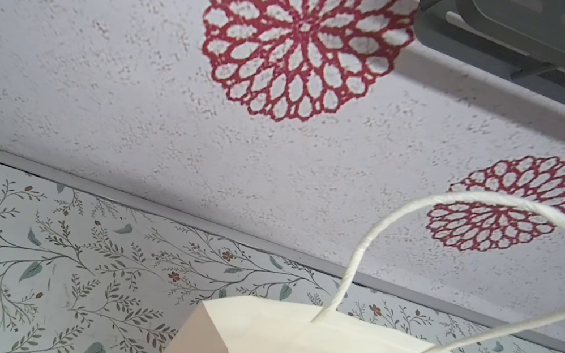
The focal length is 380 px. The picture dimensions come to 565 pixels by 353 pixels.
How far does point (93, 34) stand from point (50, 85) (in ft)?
0.301

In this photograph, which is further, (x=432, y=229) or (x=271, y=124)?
(x=432, y=229)

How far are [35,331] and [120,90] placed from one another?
28.6 centimetres

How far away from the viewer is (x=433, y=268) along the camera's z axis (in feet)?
2.318

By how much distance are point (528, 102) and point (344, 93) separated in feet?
0.620

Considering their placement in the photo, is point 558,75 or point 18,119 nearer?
point 558,75

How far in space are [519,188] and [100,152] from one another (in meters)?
0.554

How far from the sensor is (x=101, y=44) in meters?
0.414

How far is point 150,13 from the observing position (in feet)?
1.324

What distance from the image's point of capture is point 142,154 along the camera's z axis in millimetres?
512

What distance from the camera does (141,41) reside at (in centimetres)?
41.9

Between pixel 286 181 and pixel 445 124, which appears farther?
pixel 286 181

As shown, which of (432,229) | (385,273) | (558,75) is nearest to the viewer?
(558,75)

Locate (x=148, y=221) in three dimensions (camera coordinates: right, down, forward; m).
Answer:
(-0.190, 0.058, 0.512)

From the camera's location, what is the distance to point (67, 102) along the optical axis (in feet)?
1.476

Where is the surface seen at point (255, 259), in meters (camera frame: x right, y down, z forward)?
(-0.044, 0.116, 0.567)

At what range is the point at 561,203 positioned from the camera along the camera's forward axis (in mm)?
626

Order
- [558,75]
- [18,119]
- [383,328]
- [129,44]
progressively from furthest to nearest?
[18,119]
[129,44]
[558,75]
[383,328]

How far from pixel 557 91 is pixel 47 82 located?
1.631ft

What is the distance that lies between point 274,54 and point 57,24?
0.794 ft

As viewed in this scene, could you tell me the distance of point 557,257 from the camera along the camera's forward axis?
698mm

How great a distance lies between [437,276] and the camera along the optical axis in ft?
2.368

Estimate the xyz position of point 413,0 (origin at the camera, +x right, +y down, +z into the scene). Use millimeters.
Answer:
(111, -150, 435)
